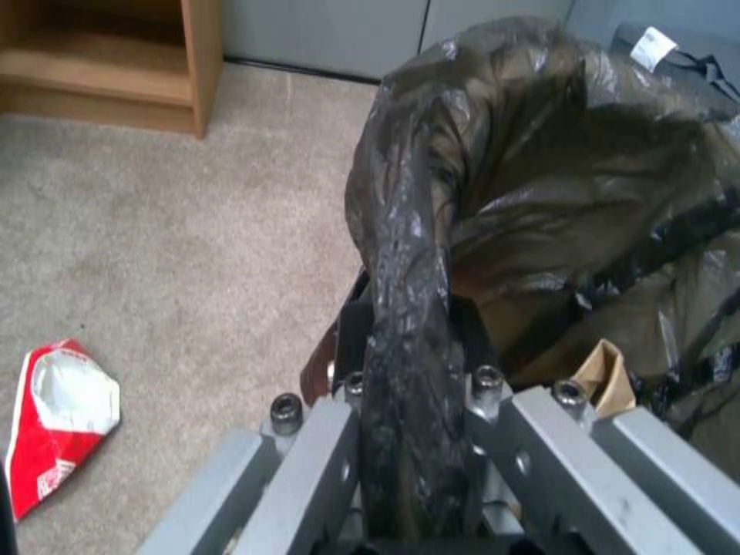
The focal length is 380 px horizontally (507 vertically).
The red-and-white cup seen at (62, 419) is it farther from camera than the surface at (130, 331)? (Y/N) N
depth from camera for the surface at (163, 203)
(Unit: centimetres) Maybe 75.3 cm.
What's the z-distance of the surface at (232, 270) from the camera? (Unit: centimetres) Looks like 69.1 cm.
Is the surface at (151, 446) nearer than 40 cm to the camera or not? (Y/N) N
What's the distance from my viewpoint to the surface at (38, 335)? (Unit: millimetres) The depth is 555 mm.
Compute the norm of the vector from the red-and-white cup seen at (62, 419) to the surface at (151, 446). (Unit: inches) About 4.1 in, straight-line.
